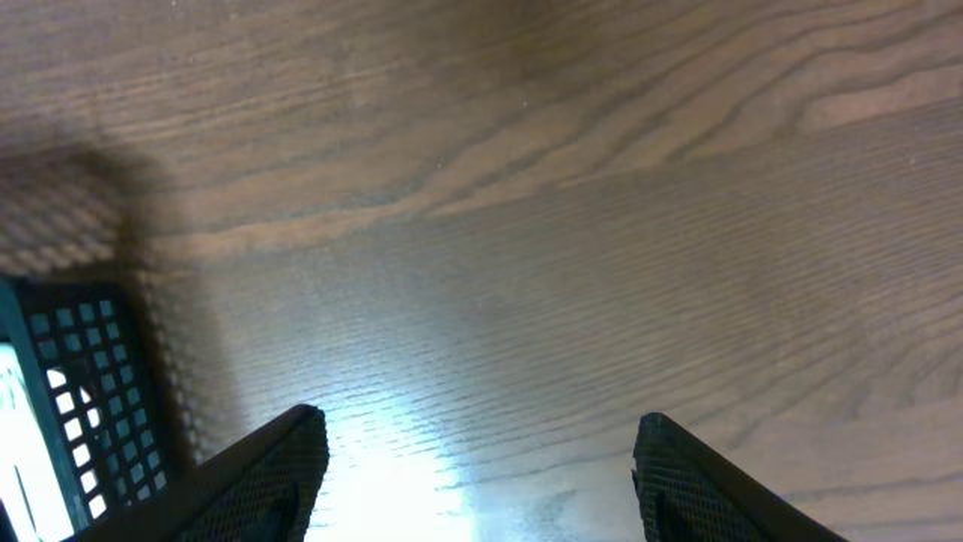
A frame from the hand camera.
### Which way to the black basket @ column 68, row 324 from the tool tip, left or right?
left

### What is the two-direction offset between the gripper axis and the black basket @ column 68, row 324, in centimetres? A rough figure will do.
19 centimetres to the left and 5 centimetres down

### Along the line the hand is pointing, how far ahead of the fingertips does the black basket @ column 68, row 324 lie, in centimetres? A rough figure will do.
12 centimetres

